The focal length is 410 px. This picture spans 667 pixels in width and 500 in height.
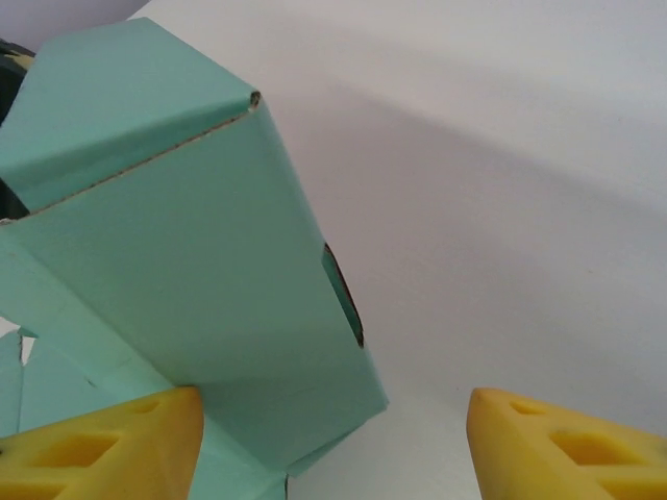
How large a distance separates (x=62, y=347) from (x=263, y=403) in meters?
0.046

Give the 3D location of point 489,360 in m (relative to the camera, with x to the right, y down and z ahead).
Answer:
(0.077, 0.056, 0.203)

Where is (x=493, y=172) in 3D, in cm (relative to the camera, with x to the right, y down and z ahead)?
(10.1, -4.9, 25.8)

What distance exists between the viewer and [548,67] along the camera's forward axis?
0.290 m

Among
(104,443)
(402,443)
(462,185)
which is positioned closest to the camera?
(104,443)

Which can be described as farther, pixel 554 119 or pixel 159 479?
pixel 554 119

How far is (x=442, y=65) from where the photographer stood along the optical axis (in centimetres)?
32.4

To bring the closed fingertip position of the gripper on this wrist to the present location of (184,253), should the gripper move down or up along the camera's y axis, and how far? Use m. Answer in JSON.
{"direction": "up", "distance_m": 0.035}

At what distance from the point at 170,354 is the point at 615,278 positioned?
21.5 centimetres

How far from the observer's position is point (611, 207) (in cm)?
22.4

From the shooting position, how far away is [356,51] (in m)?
0.366

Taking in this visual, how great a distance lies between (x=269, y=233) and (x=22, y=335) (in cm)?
31.4

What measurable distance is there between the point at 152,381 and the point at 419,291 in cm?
17.1

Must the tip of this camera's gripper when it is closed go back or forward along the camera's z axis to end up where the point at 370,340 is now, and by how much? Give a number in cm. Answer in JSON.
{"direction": "forward", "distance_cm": 13.3}

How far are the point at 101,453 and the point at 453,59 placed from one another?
342 mm

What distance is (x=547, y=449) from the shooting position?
0.065m

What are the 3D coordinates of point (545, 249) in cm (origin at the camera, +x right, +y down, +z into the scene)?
(11.6, 0.0, 22.3)

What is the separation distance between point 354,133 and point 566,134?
14.4cm

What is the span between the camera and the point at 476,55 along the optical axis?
0.318 meters

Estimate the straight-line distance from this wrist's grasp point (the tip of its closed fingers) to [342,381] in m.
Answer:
0.014

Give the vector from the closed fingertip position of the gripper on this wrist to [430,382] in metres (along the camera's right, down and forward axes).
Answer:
(0.048, 0.032, 0.112)

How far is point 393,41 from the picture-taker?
14.10 inches

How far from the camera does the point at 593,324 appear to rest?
7.78 inches

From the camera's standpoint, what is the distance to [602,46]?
0.285m

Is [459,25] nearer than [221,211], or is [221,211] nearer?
[221,211]

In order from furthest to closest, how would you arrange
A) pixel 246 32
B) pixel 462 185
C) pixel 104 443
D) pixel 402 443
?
pixel 246 32 > pixel 462 185 > pixel 402 443 > pixel 104 443

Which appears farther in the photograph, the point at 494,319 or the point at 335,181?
the point at 335,181
